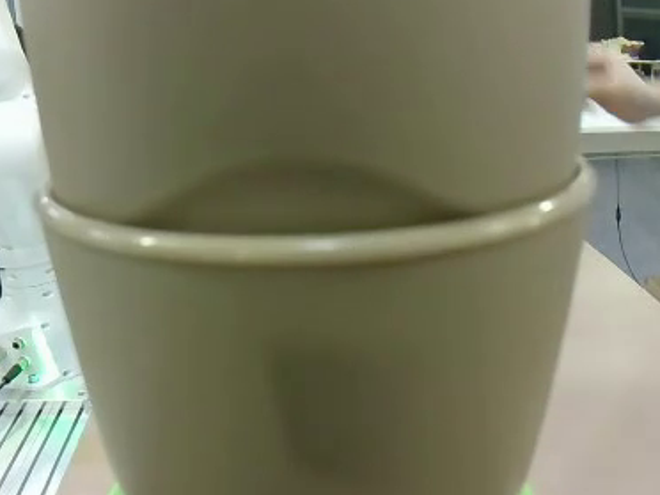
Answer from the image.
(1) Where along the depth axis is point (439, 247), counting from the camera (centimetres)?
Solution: About 6.2 cm.
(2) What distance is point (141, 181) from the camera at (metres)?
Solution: About 0.062 m.
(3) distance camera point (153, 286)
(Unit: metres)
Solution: About 0.064 m.
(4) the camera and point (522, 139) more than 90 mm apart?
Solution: No.
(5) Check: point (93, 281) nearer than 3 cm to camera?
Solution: No.
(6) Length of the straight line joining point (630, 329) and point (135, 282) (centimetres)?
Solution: About 64.4 cm.
